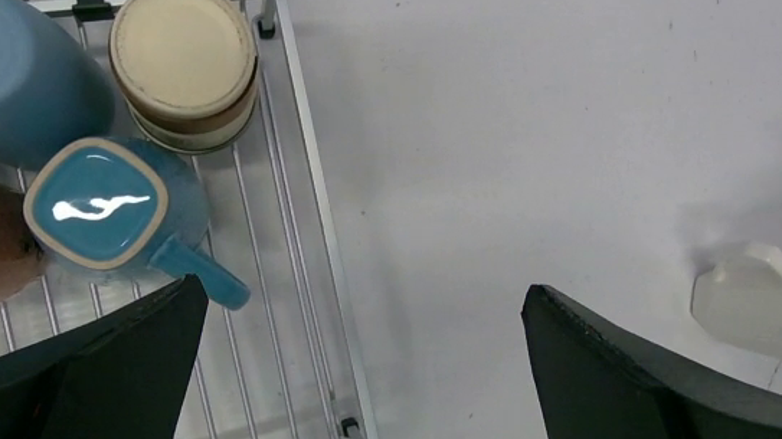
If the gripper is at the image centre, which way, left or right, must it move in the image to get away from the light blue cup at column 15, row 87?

right

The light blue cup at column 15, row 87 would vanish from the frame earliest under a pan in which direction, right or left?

right

